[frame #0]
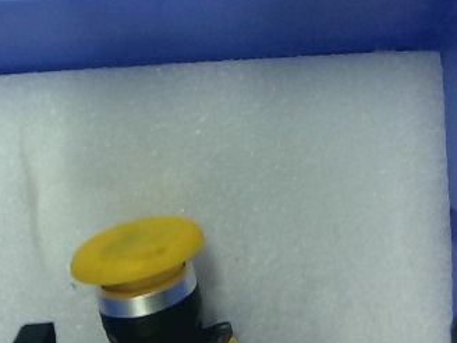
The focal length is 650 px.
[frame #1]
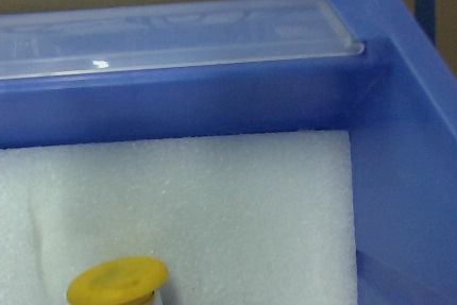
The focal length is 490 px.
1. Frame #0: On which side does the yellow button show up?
Left.
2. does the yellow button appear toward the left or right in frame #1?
Left.
